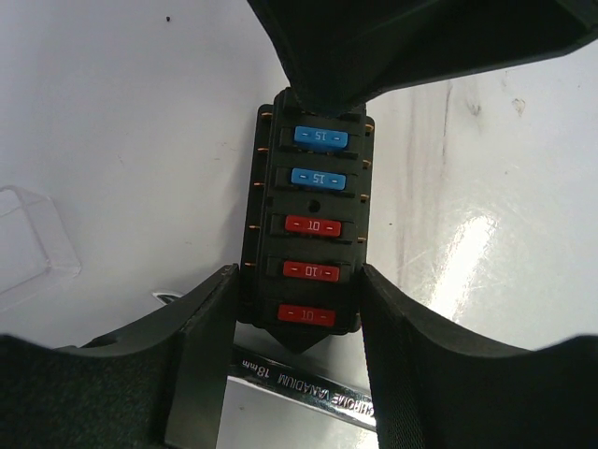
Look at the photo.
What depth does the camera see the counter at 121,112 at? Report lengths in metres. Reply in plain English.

0.163 meters, roughly.

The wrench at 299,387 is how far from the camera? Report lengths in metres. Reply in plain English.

Roughly 0.150 meters from the viewpoint.

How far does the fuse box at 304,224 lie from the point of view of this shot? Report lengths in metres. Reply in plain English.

Close to 0.134 meters.

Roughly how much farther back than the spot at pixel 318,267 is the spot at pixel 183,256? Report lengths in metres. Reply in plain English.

0.027 meters.

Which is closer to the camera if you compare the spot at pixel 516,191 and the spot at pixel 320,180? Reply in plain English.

Looks like the spot at pixel 320,180.

